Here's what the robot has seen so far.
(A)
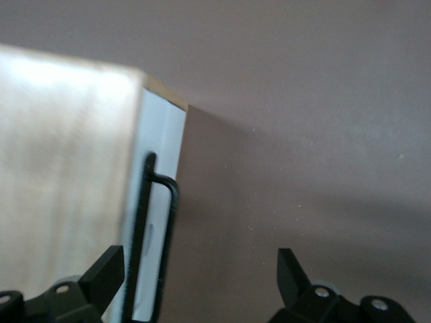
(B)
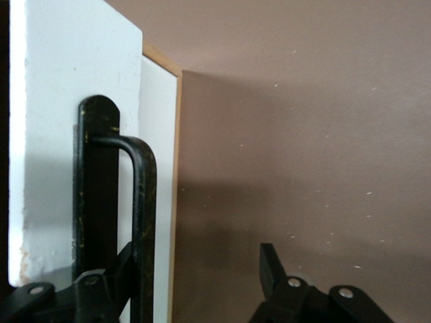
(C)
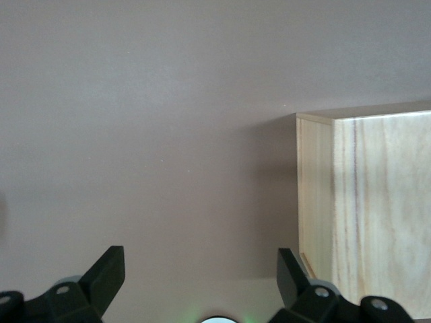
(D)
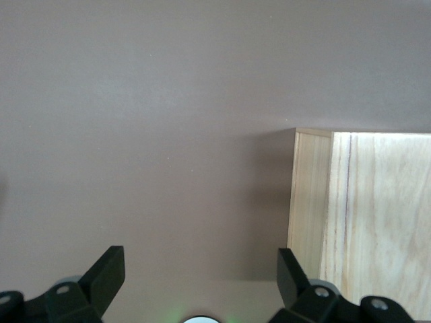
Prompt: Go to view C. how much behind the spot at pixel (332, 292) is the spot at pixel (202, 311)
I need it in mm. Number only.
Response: 586

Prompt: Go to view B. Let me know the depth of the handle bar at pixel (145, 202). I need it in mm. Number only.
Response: 125

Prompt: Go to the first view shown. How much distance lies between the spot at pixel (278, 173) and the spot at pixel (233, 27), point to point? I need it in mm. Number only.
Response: 227

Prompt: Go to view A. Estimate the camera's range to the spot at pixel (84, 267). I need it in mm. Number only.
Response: 208

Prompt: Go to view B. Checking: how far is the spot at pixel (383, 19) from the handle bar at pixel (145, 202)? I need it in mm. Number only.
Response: 260

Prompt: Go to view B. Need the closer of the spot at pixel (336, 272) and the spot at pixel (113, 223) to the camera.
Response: spot at pixel (113, 223)

